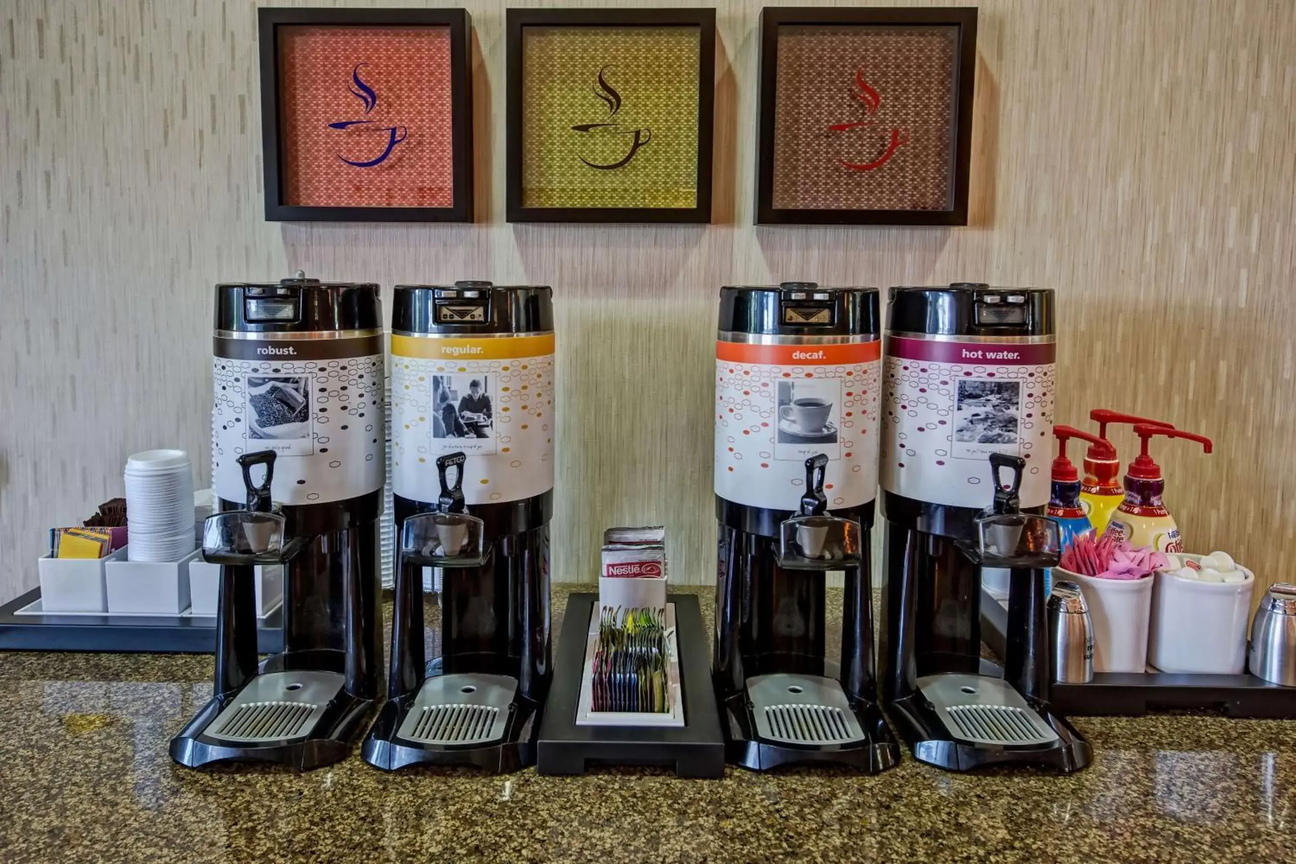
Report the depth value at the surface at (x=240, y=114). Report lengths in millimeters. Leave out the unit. 1700
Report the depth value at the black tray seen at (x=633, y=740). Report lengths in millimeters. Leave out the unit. 1253
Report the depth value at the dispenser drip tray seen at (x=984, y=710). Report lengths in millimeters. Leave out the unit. 1342
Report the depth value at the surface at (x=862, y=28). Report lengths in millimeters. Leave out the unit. 1641
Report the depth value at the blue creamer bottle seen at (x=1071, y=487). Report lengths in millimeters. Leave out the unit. 1556
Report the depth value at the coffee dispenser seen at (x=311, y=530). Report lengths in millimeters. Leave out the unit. 1322
